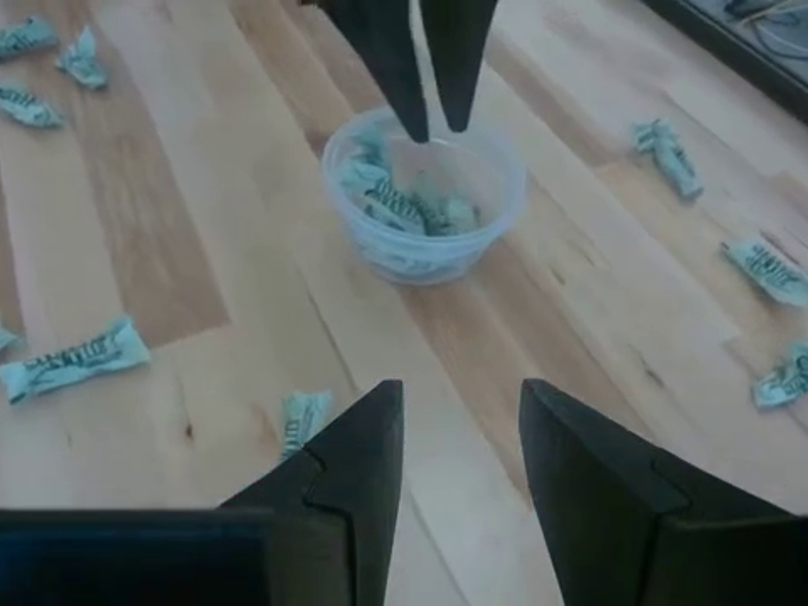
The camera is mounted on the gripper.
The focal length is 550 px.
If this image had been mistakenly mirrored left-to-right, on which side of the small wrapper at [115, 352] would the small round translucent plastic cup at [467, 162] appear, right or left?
left
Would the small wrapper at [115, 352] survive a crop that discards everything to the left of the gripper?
no
